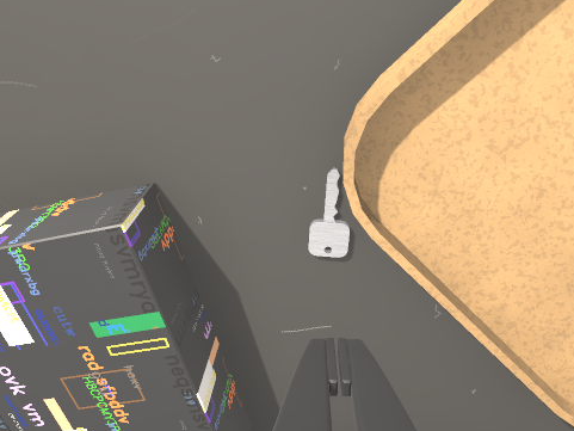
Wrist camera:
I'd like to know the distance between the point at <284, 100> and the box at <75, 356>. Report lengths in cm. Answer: 16.0 centimetres
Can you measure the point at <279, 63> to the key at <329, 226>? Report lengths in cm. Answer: 8.2 centimetres
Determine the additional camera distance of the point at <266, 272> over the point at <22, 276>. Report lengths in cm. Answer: 4.1 centimetres
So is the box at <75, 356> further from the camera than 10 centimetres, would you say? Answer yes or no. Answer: yes
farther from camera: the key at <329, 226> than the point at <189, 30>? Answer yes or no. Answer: yes
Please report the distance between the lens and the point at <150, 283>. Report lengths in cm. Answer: 23.7 centimetres
